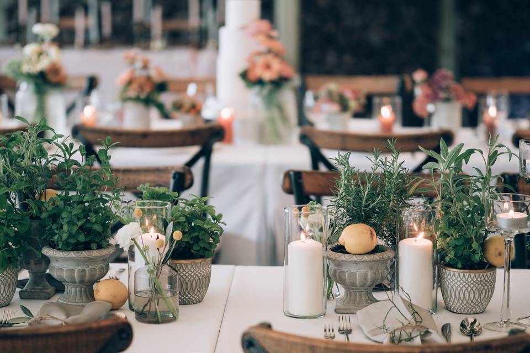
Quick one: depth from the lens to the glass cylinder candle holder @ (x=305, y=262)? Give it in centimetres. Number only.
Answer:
222.3
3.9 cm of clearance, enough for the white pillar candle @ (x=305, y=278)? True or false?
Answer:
false
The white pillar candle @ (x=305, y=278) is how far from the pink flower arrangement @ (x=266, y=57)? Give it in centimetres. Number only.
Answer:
236.3
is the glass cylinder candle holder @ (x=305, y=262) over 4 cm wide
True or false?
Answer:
true
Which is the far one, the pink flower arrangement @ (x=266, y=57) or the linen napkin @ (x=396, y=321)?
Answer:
pink flower arrangement
